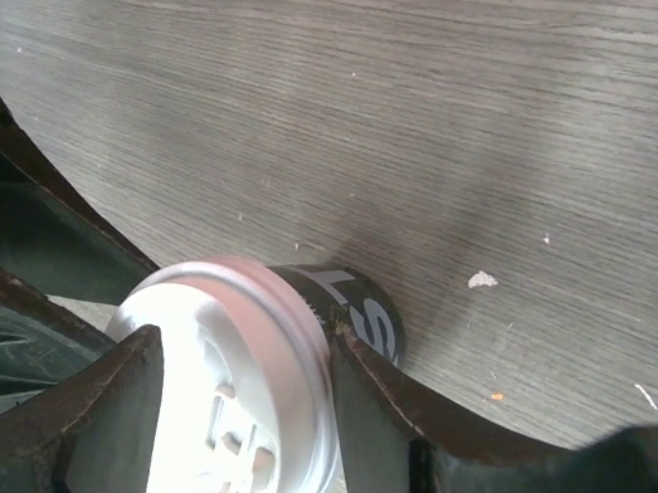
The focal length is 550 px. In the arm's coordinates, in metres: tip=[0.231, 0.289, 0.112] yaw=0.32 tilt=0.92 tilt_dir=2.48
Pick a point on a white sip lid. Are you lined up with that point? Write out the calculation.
White sip lid: pixel (245, 454)
Going straight down, the gripper lands at: (245, 341)
Error right in the picture ≈ 0.009 m
Error up in the picture ≈ -0.026 m
Picture right, in the arm's axes = (cos(yaw), sin(yaw)) = (cos(0.32), sin(0.32)) = (0.949, 0.315)
Picture up, in the arm's axes = (-sin(yaw), cos(yaw)) = (-0.315, 0.949)
Move = error right × picture right + error up × picture up = 0.009 × (0.949, 0.315) + (-0.026) × (-0.315, 0.949) = (0.017, -0.022) m
New position = tip + move = (0.231, 0.289) + (0.017, -0.022) = (0.248, 0.267) m
Length of the move = √(0.017² + (-0.022)²) = 0.028 m
Lined up (within 0.02 m)? 0.028 ≥ 0.02, so no
